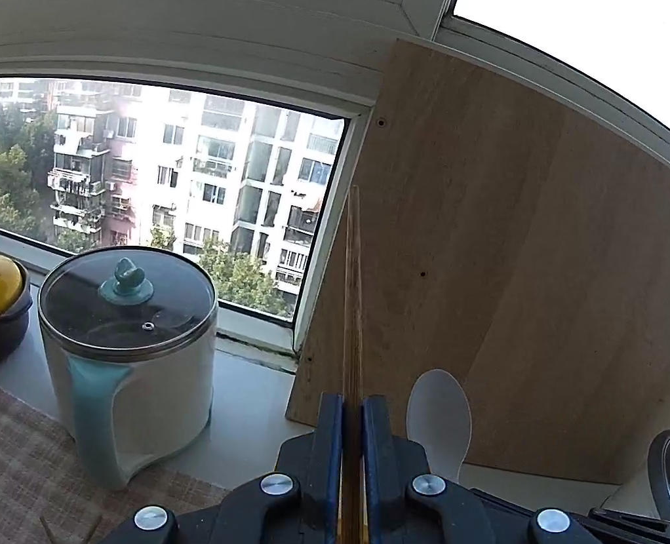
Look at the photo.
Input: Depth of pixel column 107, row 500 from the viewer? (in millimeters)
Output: 279 mm
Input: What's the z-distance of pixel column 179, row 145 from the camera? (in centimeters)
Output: 47.5 cm
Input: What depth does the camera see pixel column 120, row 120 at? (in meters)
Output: 0.465 m
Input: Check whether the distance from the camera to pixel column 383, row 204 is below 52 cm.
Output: Yes
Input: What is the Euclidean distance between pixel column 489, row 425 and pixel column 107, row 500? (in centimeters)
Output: 41.0 cm
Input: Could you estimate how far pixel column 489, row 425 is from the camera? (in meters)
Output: 0.417 m
